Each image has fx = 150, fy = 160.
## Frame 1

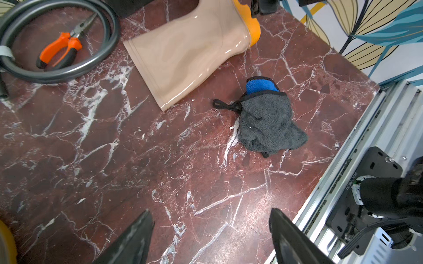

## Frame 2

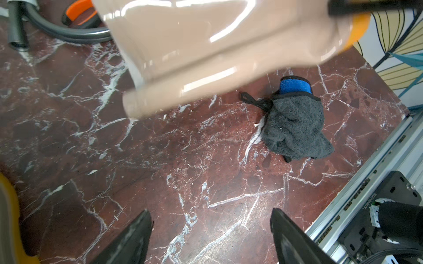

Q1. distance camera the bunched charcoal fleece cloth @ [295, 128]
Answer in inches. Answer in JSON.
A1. {"answer_in": 9.3}

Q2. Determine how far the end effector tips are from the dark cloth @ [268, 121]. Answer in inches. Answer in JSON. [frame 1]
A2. {"answer_in": 7.6}

